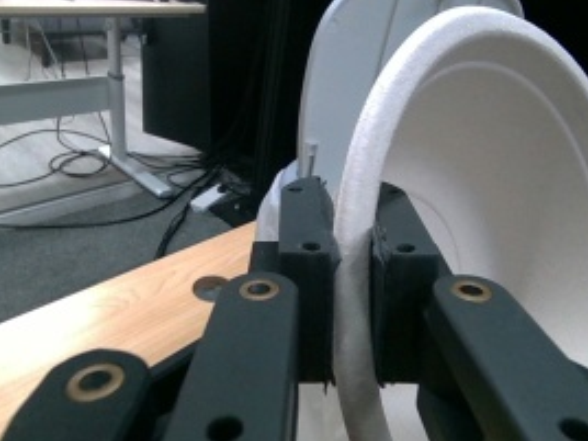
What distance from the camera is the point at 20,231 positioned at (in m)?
1.65

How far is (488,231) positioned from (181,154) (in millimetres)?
2262

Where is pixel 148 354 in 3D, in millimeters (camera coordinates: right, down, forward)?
(-145, 134, 477)

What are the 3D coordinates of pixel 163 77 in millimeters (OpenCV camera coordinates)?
(-548, -600, 2024)

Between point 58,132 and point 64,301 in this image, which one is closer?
point 64,301

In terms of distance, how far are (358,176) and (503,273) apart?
133 millimetres

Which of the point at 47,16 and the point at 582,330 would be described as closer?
the point at 582,330

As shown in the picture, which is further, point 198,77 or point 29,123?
point 29,123

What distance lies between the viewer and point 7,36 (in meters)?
3.48

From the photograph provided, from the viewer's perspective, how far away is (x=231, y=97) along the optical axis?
1.90 m

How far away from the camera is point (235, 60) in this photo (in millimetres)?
1816

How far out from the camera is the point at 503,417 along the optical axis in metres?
0.05

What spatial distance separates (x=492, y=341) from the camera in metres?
0.06

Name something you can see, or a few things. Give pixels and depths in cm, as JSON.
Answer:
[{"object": "bowl", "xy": [503, 183], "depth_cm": 19.0}]

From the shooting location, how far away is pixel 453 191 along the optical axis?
0.626ft

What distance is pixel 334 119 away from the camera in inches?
10.90

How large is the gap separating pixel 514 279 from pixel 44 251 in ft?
5.45

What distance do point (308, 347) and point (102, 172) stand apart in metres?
2.19
